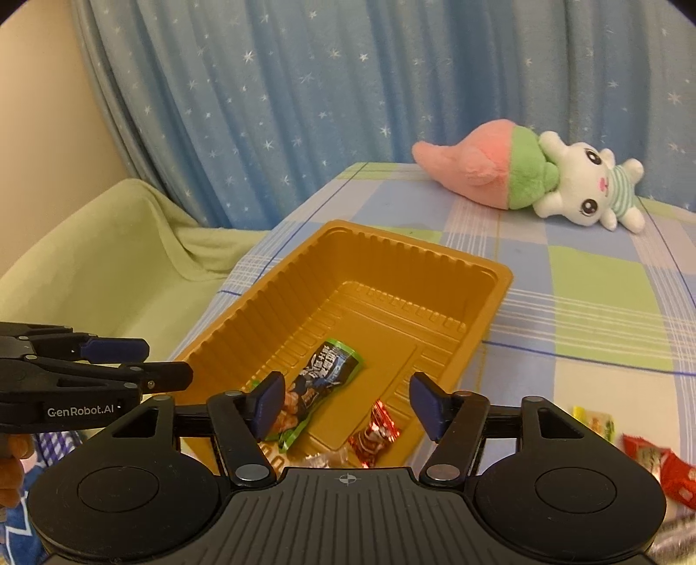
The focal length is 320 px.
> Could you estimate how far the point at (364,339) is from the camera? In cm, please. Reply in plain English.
The point at (364,339) sits 32.3 centimeters from the camera.
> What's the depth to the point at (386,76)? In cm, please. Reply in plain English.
In this image, the depth of the point at (386,76) is roughly 56.3 centimeters.
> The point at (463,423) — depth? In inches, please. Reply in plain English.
The point at (463,423) sits 3.0 inches from the camera.
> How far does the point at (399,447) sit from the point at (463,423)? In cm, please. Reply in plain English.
The point at (399,447) lies at a distance from the point at (463,423) of about 11.4 centimeters.
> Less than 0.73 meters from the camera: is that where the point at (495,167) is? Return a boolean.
true
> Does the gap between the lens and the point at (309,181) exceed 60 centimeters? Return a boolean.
true
